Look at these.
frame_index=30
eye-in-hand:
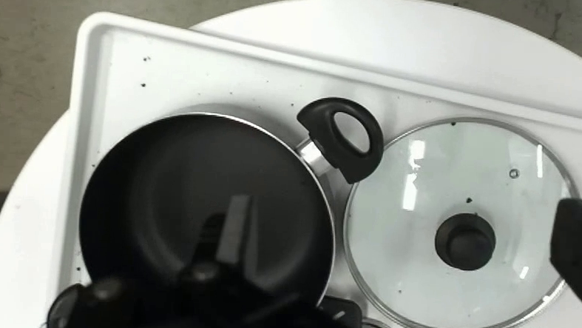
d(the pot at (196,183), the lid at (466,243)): 303 mm.
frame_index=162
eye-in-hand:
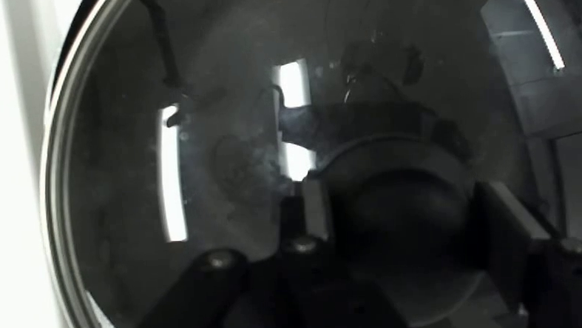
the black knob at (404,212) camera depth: 152 mm.
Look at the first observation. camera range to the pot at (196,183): 627 mm.
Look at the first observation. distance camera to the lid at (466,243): 551 mm.
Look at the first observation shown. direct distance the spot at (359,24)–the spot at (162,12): 945 mm.
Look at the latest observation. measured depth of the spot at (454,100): 196 mm.
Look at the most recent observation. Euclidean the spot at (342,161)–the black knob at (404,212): 27 mm.
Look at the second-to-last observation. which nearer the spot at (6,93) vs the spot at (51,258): The spot at (51,258).
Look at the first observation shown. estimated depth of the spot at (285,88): 594 mm.
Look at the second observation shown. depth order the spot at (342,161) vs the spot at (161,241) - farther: The spot at (161,241).
